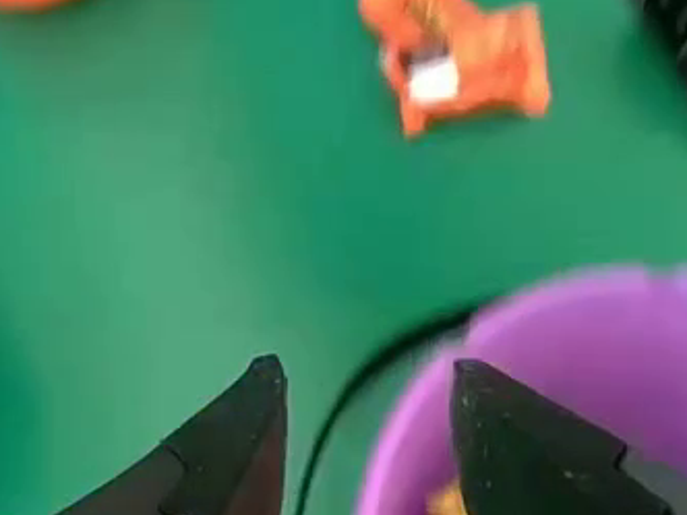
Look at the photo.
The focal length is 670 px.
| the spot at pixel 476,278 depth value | 34.7 cm. |
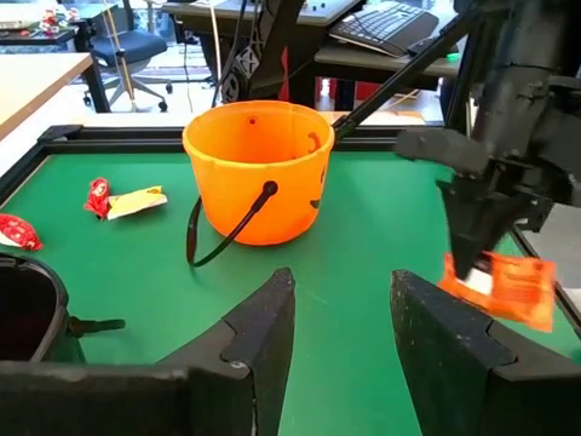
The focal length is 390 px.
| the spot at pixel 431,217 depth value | 55.3 cm. |
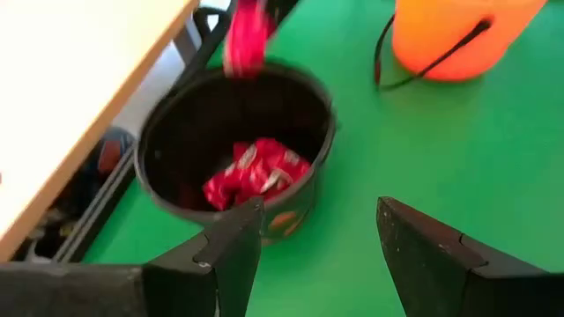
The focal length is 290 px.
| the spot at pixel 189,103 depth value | 30.4 cm. |
